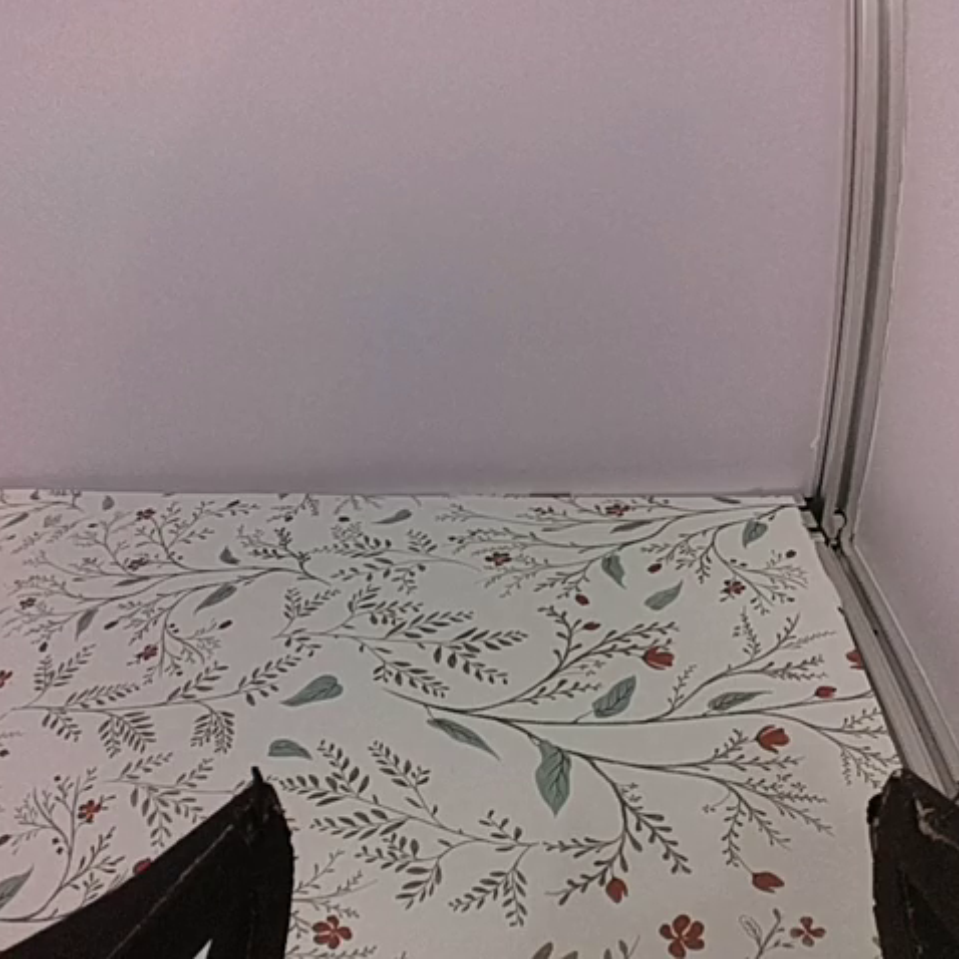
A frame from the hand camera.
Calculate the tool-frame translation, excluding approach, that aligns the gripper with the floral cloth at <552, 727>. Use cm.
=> 0.9 to the left / 14.4 down
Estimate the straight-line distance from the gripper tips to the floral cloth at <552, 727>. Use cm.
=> 21.3
